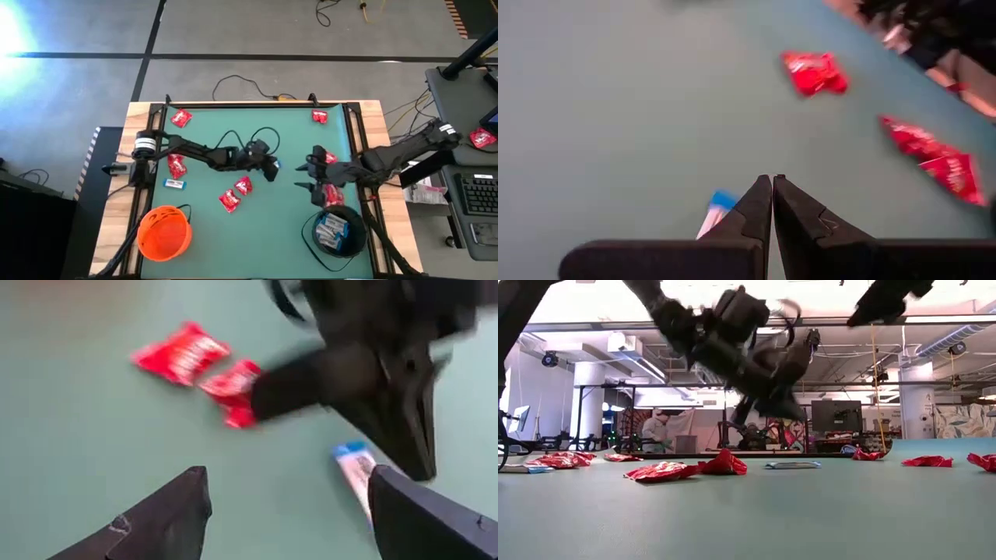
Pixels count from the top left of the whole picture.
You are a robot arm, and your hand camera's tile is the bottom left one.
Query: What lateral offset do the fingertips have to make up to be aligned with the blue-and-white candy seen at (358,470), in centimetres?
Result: Around 7.4 centimetres to the right.
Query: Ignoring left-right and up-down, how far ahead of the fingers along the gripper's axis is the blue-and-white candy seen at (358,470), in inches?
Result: Approx. 8.0 inches.
